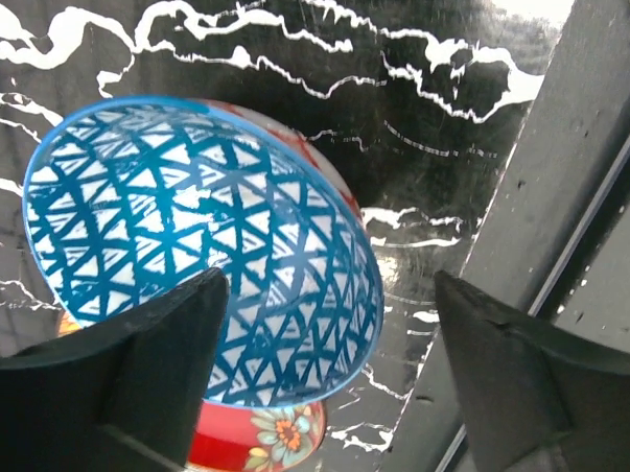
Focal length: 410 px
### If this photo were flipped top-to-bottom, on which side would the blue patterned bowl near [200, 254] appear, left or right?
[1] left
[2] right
1

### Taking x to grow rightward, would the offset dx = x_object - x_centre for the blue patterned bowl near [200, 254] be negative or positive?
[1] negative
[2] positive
1

